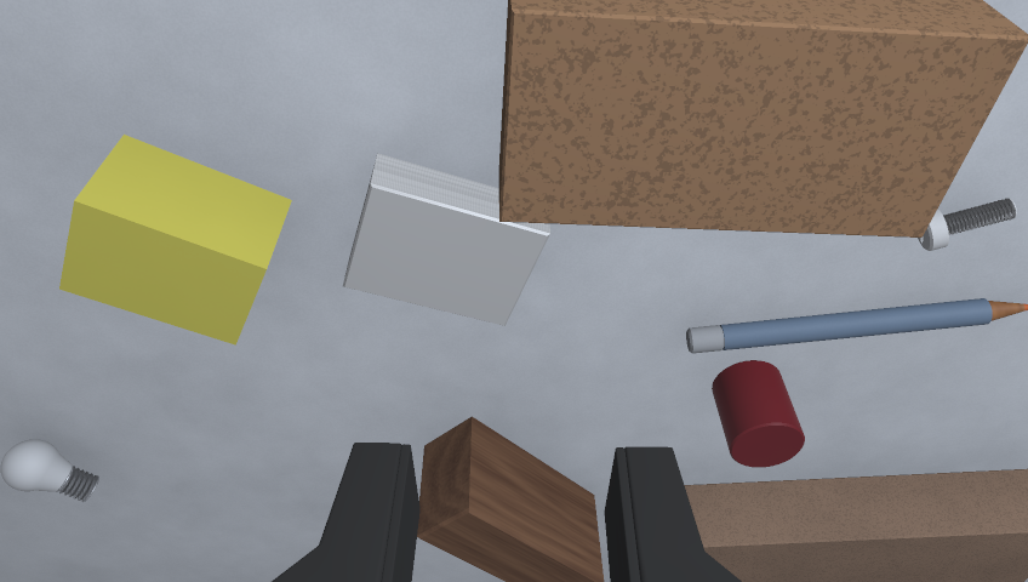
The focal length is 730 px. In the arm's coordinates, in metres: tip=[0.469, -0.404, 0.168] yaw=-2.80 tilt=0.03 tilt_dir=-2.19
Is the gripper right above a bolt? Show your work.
Bolt: at (965, 222)
Going straight down, the gripper lands at: (506, 128)
Error right in the image ≈ 0.165 m
Error up in the image ≈ -0.049 m
Image right, in the arm's axes = (cos(yaw), sin(yaw)) = (cos(-2.80), sin(-2.80)) = (-0.942, -0.335)
Image up, in the arm's axes = (-sin(yaw), cos(yaw)) = (0.335, -0.942)
Move = error right · image right + error up · image up = 0.165 · (-0.942, -0.335) + (-0.049) · (0.335, -0.942) = (-0.172, -0.009) m
Target = tip + move = (0.469, -0.404) + (-0.172, -0.009) = (0.297, -0.413) m
Length of the move = √((-0.172)² + (-0.009)²) = 0.172 m
Lined up (within 0.02 m)? 0.172 ≥ 0.02, so no
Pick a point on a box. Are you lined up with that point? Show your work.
Box: at (440, 243)
Going straight down, the gripper lands at: (506, 128)
Error right in the image ≈ -0.023 m
Error up in the image ≈ -0.051 m
Image right, in the arm's axes = (cos(yaw), sin(yaw)) = (cos(-2.80), sin(-2.80)) = (-0.942, -0.335)
Image up, in the arm's axes = (-sin(yaw), cos(yaw)) = (0.335, -0.942)
Move = error right · image right + error up · image up = -0.023 · (-0.942, -0.335) + (-0.051) · (0.335, -0.942) = (0.005, 0.056) m
Target = tip + move = (0.469, -0.404) + (0.005, 0.056) = (0.474, -0.348) m
Length of the move = √(0.005² + 0.056²) = 0.056 m
Lined up (within 0.02 m)? 0.056 ≥ 0.02, so no
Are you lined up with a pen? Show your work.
Pen: at (849, 324)
Going straight down, the gripper lands at: (506, 128)
Error right in the image ≈ 0.140 m
Error up in the image ≈ -0.102 m
Image right, in the arm's axes = (cos(yaw), sin(yaw)) = (cos(-2.80), sin(-2.80)) = (-0.942, -0.335)
Image up, in the arm's axes = (-sin(yaw), cos(yaw)) = (0.335, -0.942)
Move = error right · image right + error up · image up = 0.140 · (-0.942, -0.335) + (-0.102) · (0.335, -0.942) = (-0.166, 0.049) m
Target = tip + move = (0.469, -0.404) + (-0.166, 0.049) = (0.303, -0.355) m
Length of the move = √((-0.166)² + 0.049²) = 0.173 m
Lined up (within 0.02 m)? 0.173 ≥ 0.02, so no
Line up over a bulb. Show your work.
Bulb: at (45, 471)
Going straight down, the gripper lands at: (506, 128)
Error right in the image ≈ -0.214 m
Error up in the image ≈ -0.187 m
Image right, in the arm's axes = (cos(yaw), sin(yaw)) = (cos(-2.80), sin(-2.80)) = (-0.942, -0.335)
Image up, in the arm's axes = (-sin(yaw), cos(yaw)) = (0.335, -0.942)
Move = error right · image right + error up · image up = -0.214 · (-0.942, -0.335) + (-0.187) · (0.335, -0.942) = (0.139, 0.248) m
Target = tip + move = (0.469, -0.404) + (0.139, 0.248) = (0.608, -0.156) m
Length of the move = √(0.139² + 0.248²) = 0.284 m
Lined up already (within 0.02 m)? 0.284 ≥ 0.02, so no
